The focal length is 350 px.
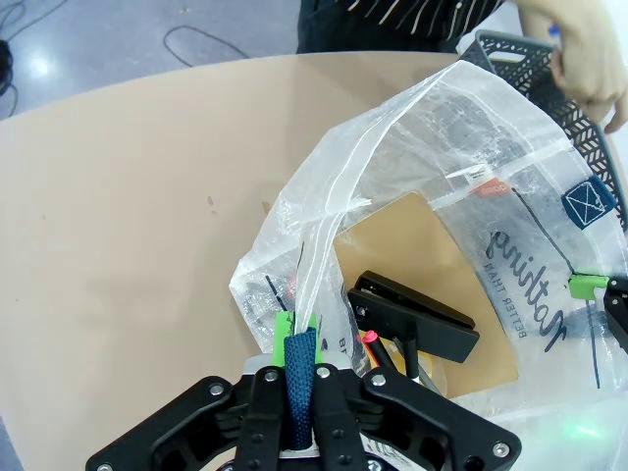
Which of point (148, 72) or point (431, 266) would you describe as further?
point (148, 72)

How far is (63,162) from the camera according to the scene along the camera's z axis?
318 mm

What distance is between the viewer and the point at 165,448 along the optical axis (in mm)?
80

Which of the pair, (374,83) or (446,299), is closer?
(446,299)

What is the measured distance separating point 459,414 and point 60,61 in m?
1.935

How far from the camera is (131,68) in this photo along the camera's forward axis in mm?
1261

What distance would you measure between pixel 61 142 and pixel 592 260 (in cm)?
50.5

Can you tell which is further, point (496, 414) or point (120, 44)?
point (120, 44)

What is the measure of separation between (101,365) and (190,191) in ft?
0.676

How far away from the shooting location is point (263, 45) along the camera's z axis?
1.426m

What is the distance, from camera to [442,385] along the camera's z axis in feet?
0.810

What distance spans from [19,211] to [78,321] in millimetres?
148

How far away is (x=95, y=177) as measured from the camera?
1.075ft

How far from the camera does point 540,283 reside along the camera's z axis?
202 millimetres

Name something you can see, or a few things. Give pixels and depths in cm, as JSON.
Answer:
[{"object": "navy strap handle", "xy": [299, 373], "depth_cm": 11.2}]

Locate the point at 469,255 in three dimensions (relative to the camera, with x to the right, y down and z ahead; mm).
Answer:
(96, 1, 217)

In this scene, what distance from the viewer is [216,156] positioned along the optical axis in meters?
0.368

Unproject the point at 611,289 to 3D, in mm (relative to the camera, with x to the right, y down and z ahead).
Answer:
(178, 22, 165)
